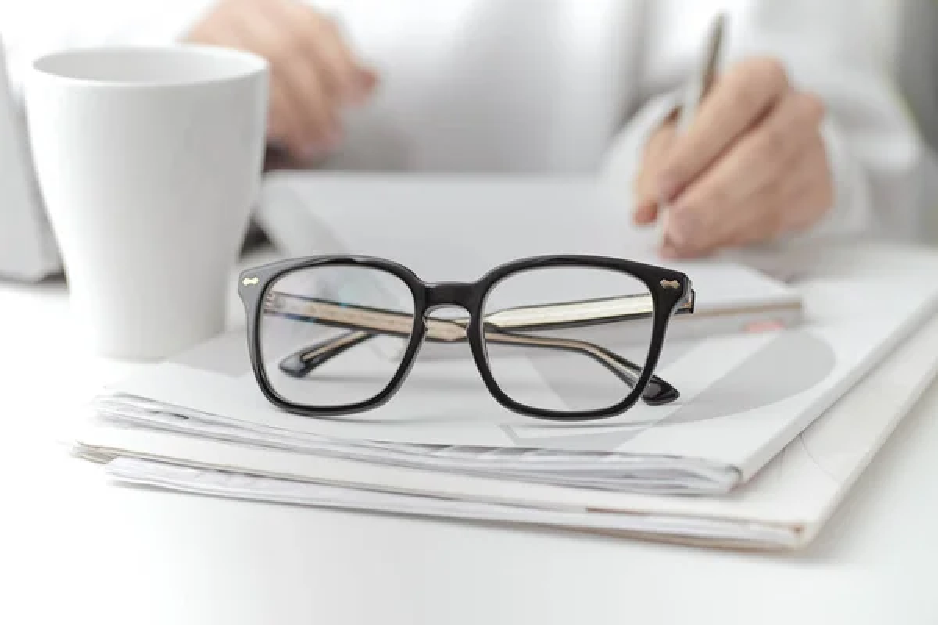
* **sensor-to-white coffee mug distance (meters):** 0.63
* **camera-to-eyeglass frame distance (meters):** 0.59
* **lens-to-pixel x=719, y=105 distance (meters):** 0.74
* **deeper of the pen and the black eyeglasses:** pen
* **sensor-to-pixel x=430, y=94 distance (meters):** 0.91
* **estimated depth of pixel x=801, y=191 (meters):** 0.75
